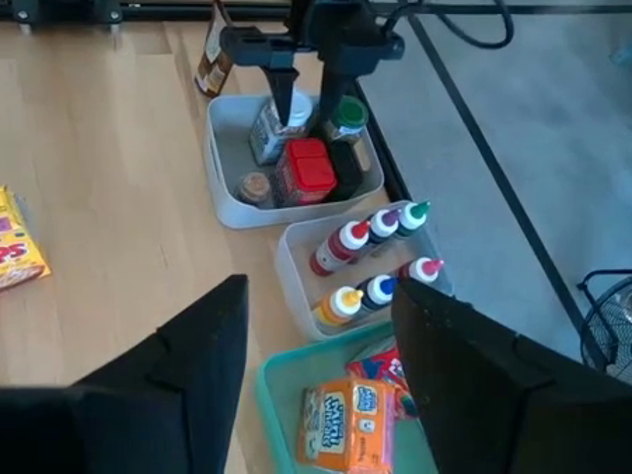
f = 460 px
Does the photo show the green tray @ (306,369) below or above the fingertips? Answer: In the photo, the green tray @ (306,369) is below the fingertips.
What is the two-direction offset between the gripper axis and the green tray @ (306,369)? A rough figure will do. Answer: Right: 1 inch, down: 11 inches.
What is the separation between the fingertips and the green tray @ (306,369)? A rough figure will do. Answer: 16 inches.
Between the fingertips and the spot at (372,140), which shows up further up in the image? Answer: The spot at (372,140) is further up in the image.
